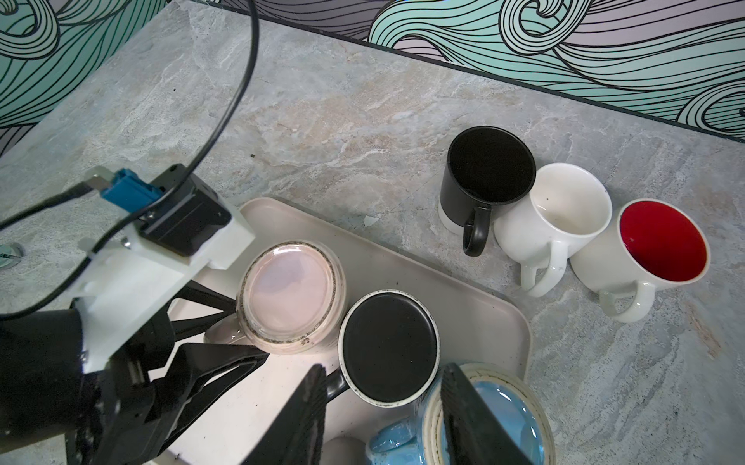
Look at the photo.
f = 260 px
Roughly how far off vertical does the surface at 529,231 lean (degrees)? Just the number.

6

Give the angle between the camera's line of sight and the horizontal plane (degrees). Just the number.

66

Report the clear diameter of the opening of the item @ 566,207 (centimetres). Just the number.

7.6

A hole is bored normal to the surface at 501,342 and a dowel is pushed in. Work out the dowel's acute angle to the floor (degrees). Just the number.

87

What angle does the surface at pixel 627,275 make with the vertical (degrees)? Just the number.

0

